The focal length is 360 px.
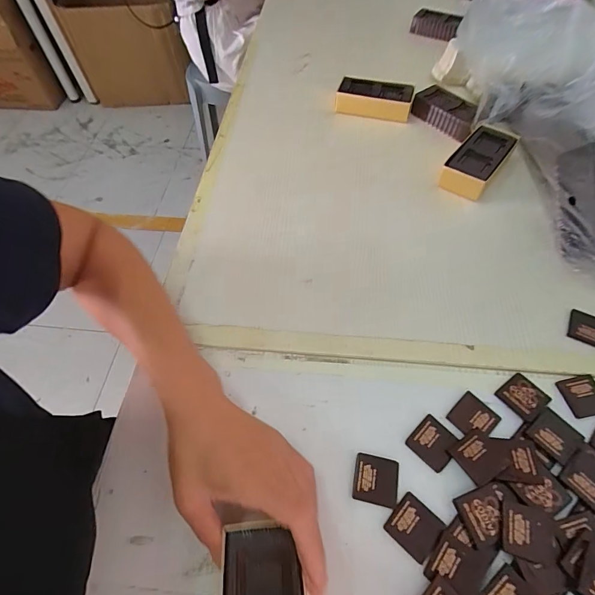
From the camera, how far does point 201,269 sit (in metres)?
0.42

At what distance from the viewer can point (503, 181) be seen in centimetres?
48.6

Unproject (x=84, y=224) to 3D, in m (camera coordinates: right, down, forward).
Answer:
(-0.197, -0.068, 0.336)

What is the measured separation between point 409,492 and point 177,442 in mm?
183

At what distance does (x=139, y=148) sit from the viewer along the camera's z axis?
1.93 m

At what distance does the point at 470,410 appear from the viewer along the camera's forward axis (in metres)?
0.32

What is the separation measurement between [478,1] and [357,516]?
2.071ft

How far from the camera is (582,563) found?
0.25m

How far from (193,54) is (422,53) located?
2.673 feet

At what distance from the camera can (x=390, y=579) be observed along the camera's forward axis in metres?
0.26

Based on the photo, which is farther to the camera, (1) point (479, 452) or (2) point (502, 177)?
(2) point (502, 177)

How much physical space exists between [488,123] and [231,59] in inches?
36.08

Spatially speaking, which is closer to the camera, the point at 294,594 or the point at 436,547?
the point at 294,594

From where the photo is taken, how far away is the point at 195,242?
0.45m

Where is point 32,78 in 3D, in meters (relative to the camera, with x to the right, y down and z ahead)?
(-1.546, -1.277, 2.119)

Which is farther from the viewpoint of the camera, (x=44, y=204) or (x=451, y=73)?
(x=451, y=73)

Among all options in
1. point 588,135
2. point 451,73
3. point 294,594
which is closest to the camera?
point 294,594

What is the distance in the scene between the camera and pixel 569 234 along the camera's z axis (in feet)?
1.31

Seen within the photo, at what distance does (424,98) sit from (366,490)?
56.6cm

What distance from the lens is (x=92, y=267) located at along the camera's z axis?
31.9cm

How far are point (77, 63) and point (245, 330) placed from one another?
2584mm

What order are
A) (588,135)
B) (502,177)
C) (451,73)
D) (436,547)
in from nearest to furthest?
(436,547) → (588,135) → (502,177) → (451,73)

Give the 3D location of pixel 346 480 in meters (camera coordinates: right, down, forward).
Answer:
(0.039, 0.147, 0.294)
